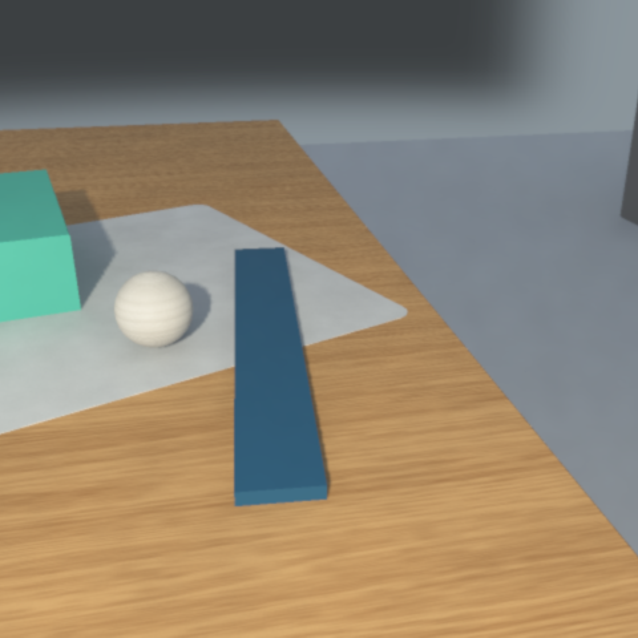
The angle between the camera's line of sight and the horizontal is 24 deg.
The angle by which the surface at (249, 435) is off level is 0 deg.
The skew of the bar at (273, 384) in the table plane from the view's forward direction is 5 deg.
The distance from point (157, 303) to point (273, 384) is 7.6 cm.
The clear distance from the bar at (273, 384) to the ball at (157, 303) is 2.3 cm.
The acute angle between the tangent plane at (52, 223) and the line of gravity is 90 deg.
